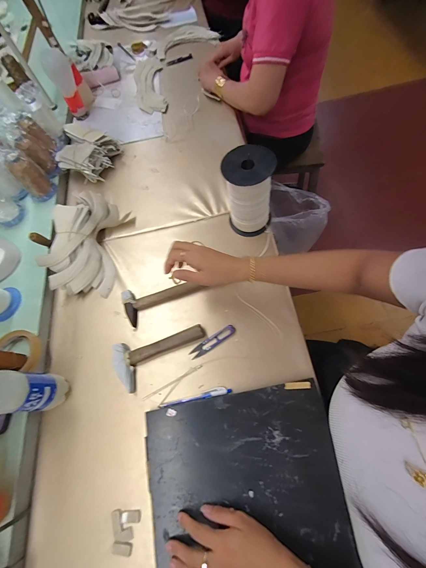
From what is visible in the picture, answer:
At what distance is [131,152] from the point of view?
0.751m

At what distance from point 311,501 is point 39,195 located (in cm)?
87.7

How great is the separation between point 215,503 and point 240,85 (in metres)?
0.915

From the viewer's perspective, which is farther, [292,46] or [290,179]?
[290,179]

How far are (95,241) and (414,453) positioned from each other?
647 mm

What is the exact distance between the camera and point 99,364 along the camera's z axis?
515mm

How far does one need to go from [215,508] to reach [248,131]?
977mm

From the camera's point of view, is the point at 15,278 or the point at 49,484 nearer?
the point at 49,484

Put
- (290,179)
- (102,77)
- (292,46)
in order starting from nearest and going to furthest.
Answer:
(292,46) → (102,77) → (290,179)

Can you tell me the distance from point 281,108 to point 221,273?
63.8 cm

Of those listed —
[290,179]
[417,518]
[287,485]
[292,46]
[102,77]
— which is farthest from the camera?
[290,179]

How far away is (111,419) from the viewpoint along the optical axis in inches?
18.59

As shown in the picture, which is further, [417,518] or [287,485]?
[287,485]

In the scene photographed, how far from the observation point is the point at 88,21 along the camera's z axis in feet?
3.480

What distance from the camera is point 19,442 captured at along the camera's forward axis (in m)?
0.462

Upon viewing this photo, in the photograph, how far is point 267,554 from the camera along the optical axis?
323mm

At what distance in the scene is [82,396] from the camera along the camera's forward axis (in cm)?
49.8

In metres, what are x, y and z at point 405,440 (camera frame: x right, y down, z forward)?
(0.162, 0.132, 0.211)

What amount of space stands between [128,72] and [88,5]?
2.026 feet

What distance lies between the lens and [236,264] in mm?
417

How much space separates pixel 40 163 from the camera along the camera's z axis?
673 mm

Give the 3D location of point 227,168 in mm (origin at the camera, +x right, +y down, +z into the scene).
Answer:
(27, -207, 452)

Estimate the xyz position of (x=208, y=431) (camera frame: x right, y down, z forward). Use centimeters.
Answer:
(-0.7, 24.8, 42.3)
